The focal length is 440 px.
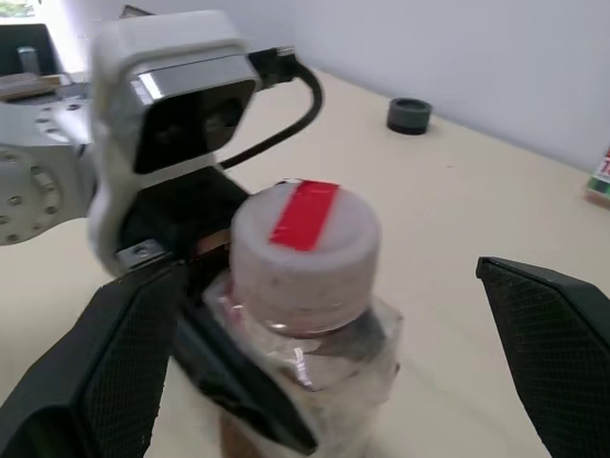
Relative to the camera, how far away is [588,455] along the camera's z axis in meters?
0.068

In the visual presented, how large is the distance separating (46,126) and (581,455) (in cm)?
23.9

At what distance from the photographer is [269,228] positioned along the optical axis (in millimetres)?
108

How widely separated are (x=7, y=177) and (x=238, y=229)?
0.150 m

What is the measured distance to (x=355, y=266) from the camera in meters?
0.103

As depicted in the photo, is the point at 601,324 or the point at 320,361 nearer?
the point at 601,324

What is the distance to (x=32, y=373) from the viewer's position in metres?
0.059

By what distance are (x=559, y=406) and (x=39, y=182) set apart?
223mm

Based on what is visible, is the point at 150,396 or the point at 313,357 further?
the point at 313,357

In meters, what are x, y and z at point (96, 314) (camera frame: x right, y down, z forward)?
(-0.035, 0.014, 0.071)

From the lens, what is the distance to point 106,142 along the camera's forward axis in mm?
141

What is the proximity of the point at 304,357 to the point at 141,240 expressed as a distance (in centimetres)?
8.8

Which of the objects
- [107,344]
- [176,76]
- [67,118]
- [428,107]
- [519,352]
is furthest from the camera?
[428,107]

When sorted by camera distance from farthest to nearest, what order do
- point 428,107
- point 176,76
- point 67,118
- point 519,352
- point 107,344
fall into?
point 428,107 > point 67,118 > point 176,76 > point 519,352 > point 107,344

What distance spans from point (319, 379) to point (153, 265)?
2.01 inches

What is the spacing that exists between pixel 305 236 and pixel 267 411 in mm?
48

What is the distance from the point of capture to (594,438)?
67 mm

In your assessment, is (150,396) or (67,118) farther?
(67,118)

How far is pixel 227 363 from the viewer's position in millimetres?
120

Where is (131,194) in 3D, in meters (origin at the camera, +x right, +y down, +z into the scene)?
(-0.065, -0.013, 0.161)

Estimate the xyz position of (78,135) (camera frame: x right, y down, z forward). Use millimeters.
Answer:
(-110, -45, 207)

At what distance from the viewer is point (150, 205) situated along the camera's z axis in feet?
0.521

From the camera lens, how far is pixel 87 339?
65 millimetres
